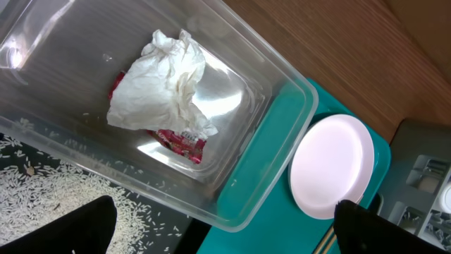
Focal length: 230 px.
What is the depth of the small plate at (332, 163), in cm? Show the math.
True size ≈ 18.9 cm
Opposite edges: (308, 214), (356, 118)
Apparent size = √((356 - 308)² + (214 - 118)²) = 107 px
Depth = focal length · true size / apparent size = 230 · 18.9 / 107 = 40.6 cm
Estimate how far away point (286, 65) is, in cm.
24.0
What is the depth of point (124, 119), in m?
0.236
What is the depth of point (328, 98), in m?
0.386
